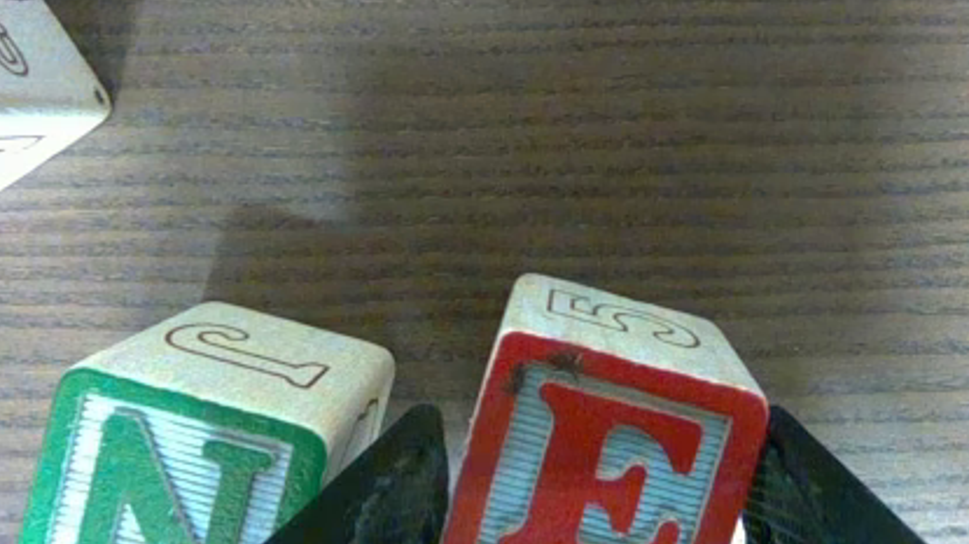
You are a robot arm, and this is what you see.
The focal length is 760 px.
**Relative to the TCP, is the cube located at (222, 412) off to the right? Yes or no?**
no

